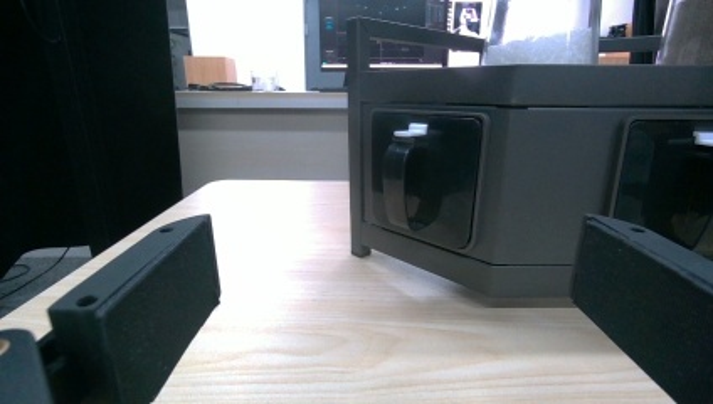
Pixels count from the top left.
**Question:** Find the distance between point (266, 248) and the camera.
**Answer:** 9.0 inches

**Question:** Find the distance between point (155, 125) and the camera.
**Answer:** 49.8 inches

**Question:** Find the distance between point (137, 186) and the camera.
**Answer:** 51.6 inches

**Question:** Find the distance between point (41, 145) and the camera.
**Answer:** 46.2 inches

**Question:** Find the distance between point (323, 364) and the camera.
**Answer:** 4.9 inches

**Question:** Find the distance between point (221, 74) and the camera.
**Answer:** 138.1 inches

